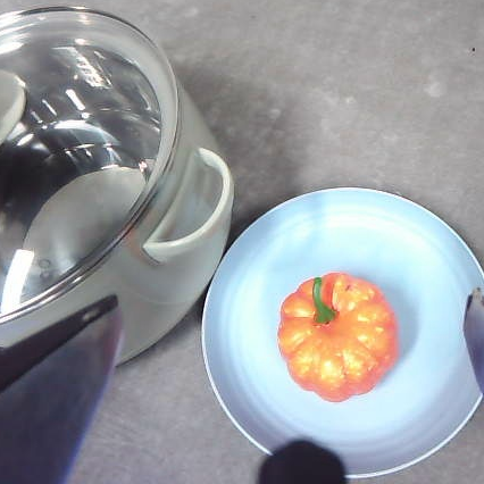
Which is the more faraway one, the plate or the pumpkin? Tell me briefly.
The plate is more distant.

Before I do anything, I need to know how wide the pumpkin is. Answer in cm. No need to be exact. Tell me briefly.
Approximately 7 cm.

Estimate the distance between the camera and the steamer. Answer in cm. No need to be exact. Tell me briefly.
Somewhere near 29 cm.

